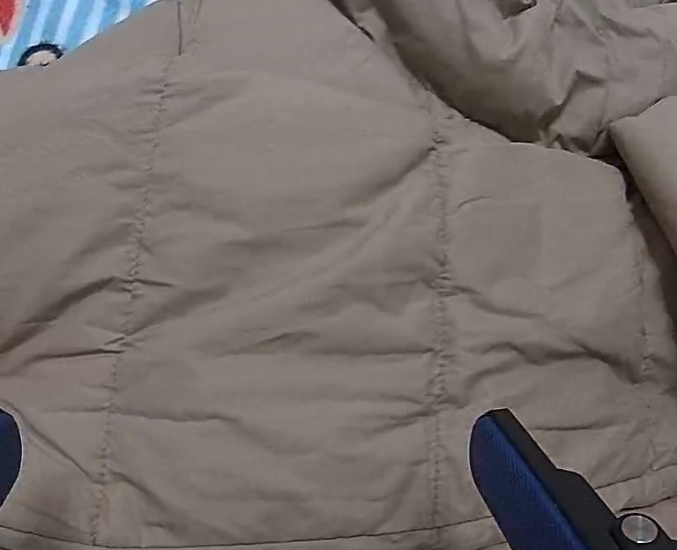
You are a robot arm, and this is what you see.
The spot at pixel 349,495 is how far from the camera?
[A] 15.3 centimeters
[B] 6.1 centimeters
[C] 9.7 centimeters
[A] 15.3 centimeters
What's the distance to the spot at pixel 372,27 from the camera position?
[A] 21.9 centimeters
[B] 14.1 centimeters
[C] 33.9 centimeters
[A] 21.9 centimeters
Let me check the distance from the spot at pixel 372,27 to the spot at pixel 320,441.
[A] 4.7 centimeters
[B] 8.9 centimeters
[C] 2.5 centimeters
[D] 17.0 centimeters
[D] 17.0 centimeters
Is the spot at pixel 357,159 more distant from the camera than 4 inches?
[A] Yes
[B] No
[A] Yes
